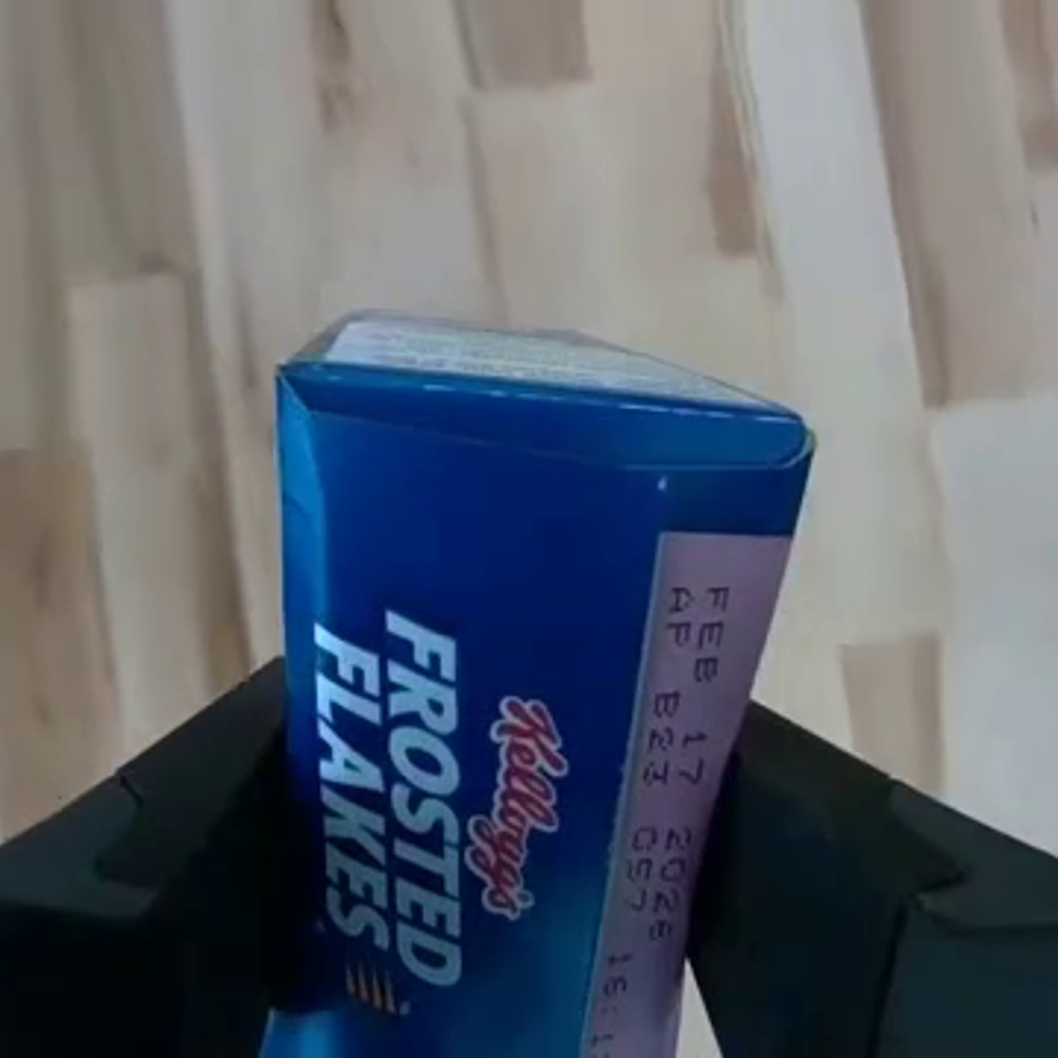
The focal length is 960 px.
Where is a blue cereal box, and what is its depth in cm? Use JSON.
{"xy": [545, 486], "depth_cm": 7.2}
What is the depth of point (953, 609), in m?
0.30
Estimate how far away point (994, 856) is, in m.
0.06
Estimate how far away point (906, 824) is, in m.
0.07
